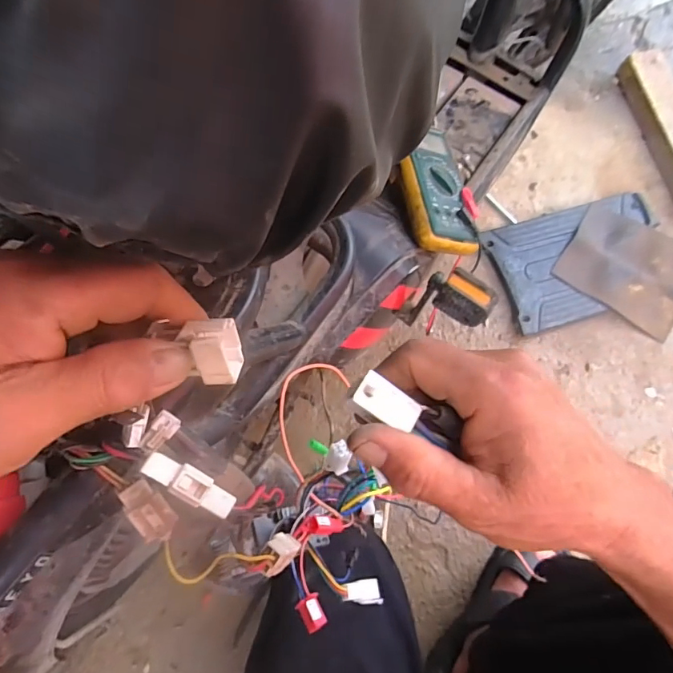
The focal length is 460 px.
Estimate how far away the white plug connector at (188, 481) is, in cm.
19.7
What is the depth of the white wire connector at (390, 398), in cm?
20.1
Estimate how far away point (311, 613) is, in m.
0.310
